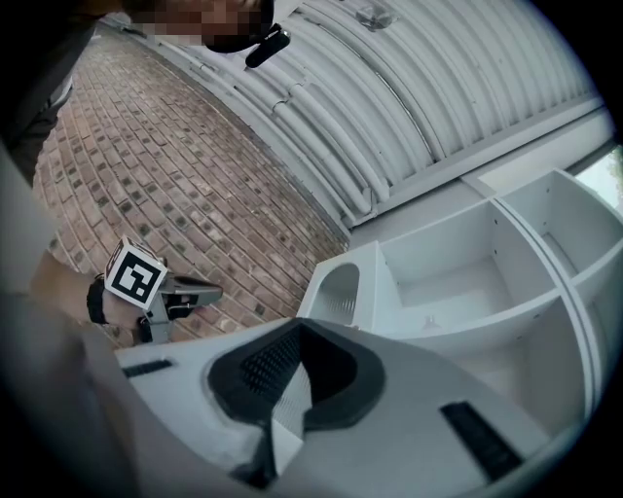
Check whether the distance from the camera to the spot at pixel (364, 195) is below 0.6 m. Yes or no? no
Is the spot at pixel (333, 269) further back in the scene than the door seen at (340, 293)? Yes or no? no
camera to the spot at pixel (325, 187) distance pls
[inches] 39.6 in
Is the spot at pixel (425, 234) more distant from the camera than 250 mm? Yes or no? yes
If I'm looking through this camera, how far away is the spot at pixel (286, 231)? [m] 0.784 m
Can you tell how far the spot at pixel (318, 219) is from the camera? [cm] 104.5 cm
